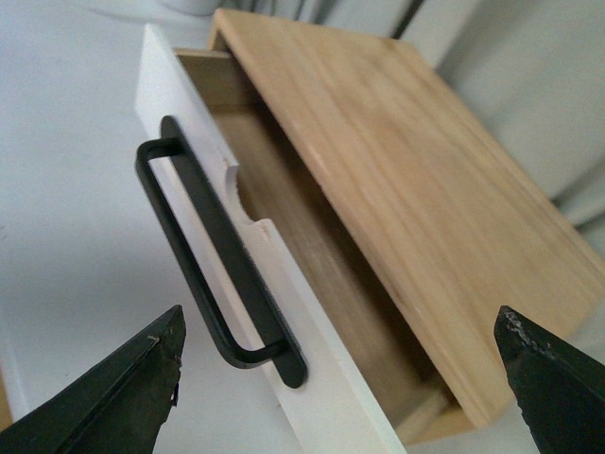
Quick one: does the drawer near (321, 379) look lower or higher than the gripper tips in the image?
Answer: In the image, the drawer near (321, 379) appears lower than the gripper tips.
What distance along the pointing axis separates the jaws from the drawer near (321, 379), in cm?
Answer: 5.8 centimeters from the fingertips.
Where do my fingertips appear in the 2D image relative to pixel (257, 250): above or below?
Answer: In the 2D image, the fingertips are below pixel (257, 250).
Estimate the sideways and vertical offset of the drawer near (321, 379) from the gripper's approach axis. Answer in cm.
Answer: Move 0.2 centimeters right and 9.9 centimeters down.
